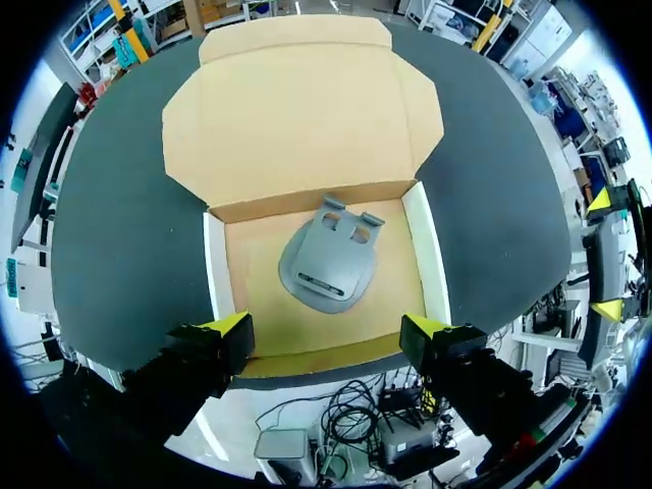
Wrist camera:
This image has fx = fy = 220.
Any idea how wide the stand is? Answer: approx. 3.2 inches
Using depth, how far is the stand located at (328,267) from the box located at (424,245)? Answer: approx. 3.6 inches
